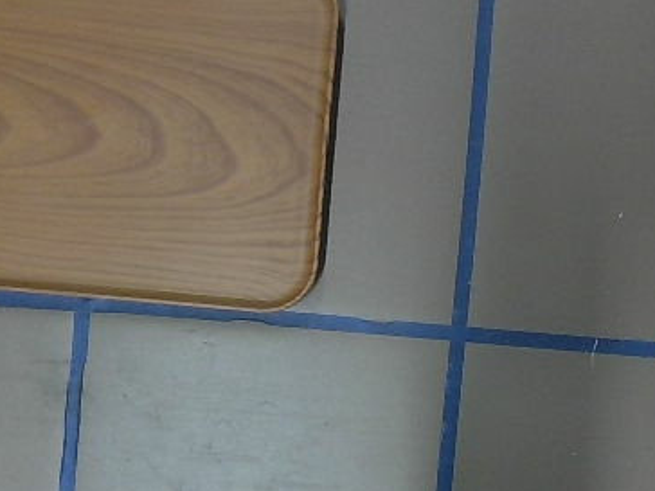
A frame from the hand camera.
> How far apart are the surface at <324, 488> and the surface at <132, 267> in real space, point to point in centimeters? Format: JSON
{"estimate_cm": 18.8}
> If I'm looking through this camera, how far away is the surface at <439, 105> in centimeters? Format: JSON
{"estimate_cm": 53.5}
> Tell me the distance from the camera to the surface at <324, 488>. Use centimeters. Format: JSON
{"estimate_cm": 52.5}
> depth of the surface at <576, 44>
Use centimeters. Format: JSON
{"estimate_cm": 53.1}
